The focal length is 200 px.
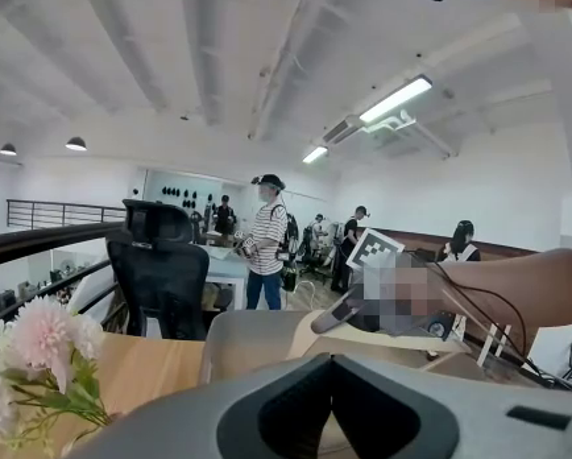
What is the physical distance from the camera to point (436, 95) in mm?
1949

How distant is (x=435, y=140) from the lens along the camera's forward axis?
7.733 feet

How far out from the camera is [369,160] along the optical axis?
460.6cm

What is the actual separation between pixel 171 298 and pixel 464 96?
3.494 m

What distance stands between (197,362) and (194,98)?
5333mm

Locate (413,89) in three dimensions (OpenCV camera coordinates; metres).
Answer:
(1.302, -1.618, 1.727)

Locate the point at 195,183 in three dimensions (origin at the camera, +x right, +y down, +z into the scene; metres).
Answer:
(-2.857, -1.462, 6.259)

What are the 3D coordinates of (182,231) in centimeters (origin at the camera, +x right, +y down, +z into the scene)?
(-43.7, 0.0, 82.5)

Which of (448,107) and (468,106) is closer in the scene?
(468,106)

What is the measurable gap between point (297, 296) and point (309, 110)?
3502mm

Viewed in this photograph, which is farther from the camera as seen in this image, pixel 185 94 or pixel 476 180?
pixel 185 94

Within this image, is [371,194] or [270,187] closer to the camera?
[270,187]

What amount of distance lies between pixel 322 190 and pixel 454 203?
11.819 ft

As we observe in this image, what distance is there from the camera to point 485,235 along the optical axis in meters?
1.932

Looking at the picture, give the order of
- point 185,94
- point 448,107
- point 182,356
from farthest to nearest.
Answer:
1. point 185,94
2. point 448,107
3. point 182,356

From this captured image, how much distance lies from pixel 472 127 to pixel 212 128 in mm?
6021

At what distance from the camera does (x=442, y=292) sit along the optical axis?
21.7 cm

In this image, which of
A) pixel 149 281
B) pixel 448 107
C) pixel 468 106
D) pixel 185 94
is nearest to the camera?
pixel 149 281

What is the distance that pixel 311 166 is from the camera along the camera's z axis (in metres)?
5.650

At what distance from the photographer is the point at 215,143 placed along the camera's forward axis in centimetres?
563.7

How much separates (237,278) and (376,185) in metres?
4.040

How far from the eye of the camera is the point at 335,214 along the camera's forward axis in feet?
18.525

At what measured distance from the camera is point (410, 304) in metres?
0.234
